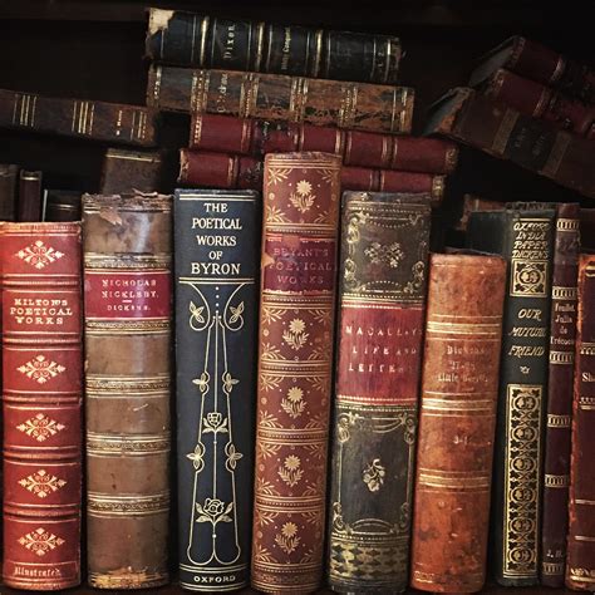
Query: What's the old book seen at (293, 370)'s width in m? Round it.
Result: 0.03 m
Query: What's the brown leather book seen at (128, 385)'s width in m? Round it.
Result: 0.04 m
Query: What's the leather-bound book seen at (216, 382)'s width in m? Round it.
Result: 0.04 m
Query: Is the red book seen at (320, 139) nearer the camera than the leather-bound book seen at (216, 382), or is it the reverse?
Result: The leather-bound book
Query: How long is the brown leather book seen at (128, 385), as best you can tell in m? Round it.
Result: 0.19 m
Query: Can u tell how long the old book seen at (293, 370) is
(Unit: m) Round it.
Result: 0.21 m
